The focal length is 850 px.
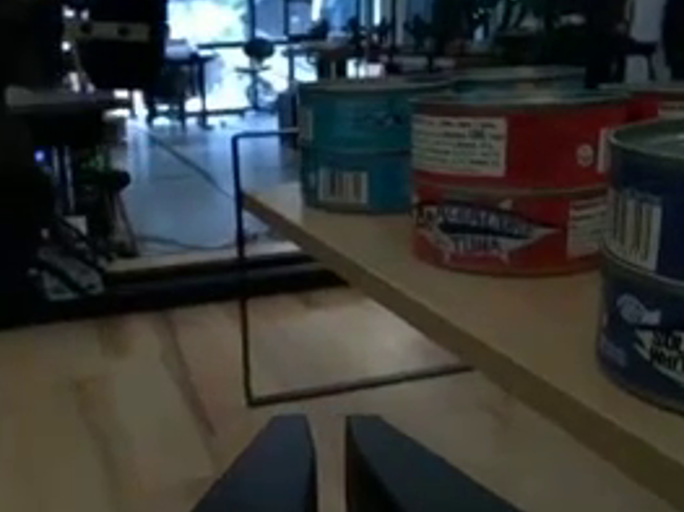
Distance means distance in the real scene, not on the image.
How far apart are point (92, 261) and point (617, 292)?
64.4 centimetres

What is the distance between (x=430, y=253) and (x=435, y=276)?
0.018 m

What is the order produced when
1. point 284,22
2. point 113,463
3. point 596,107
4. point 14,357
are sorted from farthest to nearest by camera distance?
1. point 284,22
2. point 14,357
3. point 113,463
4. point 596,107

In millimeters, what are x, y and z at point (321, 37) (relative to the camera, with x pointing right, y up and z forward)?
(-127, 1184, 4700)

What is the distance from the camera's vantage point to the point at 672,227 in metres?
0.208

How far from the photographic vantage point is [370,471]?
91mm

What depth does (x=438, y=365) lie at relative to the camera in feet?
2.061

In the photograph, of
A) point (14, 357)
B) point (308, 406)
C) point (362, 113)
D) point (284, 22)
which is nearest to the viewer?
point (362, 113)

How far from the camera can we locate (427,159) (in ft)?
1.141

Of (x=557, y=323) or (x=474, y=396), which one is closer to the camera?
(x=557, y=323)

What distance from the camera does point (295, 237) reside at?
0.433 meters

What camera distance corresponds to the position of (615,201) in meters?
0.229

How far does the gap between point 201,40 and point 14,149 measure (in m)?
4.078

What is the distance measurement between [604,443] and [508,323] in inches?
2.95

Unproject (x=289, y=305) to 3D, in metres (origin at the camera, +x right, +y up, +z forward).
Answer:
(-0.048, -0.045, 0.764)

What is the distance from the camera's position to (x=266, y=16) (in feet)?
15.312

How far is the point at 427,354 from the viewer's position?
25.37 inches

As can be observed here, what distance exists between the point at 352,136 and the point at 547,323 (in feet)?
0.611

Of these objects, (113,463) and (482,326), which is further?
(113,463)

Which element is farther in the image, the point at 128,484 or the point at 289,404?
the point at 289,404

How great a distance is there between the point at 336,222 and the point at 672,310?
0.780 feet

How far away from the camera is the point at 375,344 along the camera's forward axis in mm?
668

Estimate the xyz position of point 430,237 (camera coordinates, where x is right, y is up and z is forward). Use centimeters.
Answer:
(3.5, 0.7, 35.2)
